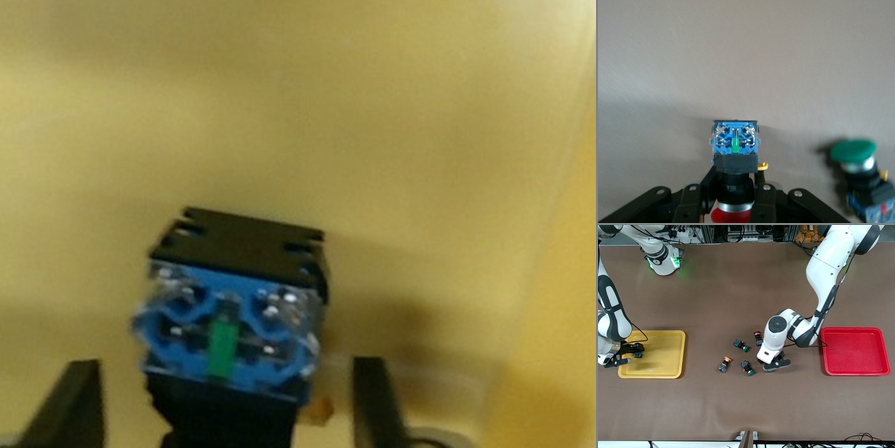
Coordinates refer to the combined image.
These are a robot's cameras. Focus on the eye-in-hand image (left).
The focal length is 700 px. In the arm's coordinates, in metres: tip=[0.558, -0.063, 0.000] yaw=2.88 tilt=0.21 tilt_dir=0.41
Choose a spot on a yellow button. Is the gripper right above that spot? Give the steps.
Yellow button: pixel (229, 341)
Where the gripper would land: (225, 394)
Gap right in the picture: about 0.007 m
Gap up in the picture: about 0.029 m
Picture right, in the arm's axes = (cos(yaw), sin(yaw)) = (cos(2.88), sin(2.88)) = (-0.966, 0.259)
Picture up, in the arm's axes = (-sin(yaw), cos(yaw)) = (-0.259, -0.966)
Move = gap right * picture right + gap up * picture up = 0.007 * (-0.966, 0.259) + 0.029 * (-0.259, -0.966) = (-0.014, -0.026) m
Target = tip + move = (0.558, -0.063) + (-0.014, -0.026) = (0.544, -0.089) m
Distance to move = sqrt((-0.014)^2 + (-0.026)^2) = 0.030 m
Lined up (within 0.02 m)? 0.030 >= 0.02, so no
